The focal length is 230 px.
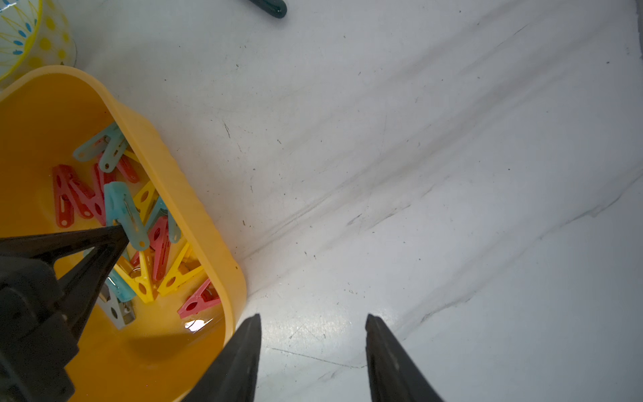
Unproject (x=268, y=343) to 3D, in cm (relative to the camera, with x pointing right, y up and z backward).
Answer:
(-4.5, -12.8, -21.7)

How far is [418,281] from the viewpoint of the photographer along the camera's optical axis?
209 mm

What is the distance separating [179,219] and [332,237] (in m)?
0.126

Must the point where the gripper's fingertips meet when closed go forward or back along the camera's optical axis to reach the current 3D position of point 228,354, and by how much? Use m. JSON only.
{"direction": "back", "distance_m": 0.024}

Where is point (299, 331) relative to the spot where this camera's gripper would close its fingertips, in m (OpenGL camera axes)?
(-0.015, -0.065, -0.120)

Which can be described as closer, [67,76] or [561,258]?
[67,76]

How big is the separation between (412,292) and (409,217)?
0.214ft

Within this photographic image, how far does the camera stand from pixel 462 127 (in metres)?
0.208

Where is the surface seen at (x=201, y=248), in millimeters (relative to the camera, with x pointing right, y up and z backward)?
(-80, -31, -159)

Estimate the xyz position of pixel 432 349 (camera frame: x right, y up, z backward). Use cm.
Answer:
(10.9, -12.8, -20.8)

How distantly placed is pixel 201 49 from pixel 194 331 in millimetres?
258

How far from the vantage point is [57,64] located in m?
0.203

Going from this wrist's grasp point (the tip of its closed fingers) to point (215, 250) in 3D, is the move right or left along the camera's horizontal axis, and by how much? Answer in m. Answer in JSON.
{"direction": "left", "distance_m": 0.081}

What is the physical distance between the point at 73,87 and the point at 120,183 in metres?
0.079

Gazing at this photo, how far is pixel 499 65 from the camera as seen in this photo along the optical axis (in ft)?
0.677

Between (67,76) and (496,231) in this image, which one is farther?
(496,231)

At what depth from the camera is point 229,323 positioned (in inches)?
6.08

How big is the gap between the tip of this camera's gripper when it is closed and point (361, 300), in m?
0.130

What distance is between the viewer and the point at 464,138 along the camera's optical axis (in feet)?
0.681

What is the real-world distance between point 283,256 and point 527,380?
246mm

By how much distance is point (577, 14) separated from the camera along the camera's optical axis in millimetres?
204

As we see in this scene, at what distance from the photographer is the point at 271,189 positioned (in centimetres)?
21.7

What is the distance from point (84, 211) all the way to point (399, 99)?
1.047 feet

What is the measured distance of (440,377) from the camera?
208 millimetres
